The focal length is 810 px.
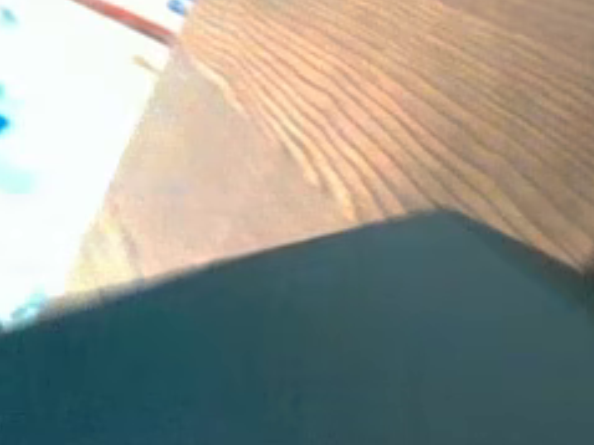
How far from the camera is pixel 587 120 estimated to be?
0.368 m

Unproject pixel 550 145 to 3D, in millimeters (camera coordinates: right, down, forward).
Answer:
(120, -36, 382)

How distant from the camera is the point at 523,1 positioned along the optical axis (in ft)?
1.417

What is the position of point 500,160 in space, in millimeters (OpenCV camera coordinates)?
(103, -31, 407)

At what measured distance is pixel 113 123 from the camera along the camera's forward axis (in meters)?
1.219

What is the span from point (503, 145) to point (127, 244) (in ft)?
1.657

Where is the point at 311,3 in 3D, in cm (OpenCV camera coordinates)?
(1.2, -17.5, 64.9)

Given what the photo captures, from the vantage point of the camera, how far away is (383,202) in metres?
0.480

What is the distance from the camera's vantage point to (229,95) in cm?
72.8

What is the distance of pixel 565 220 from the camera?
1.183ft

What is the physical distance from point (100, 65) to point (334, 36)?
683 mm

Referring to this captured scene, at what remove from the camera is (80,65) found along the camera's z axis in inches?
46.81

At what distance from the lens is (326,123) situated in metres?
0.569

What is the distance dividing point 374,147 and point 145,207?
0.374m

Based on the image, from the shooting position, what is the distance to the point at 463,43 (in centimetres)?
46.4
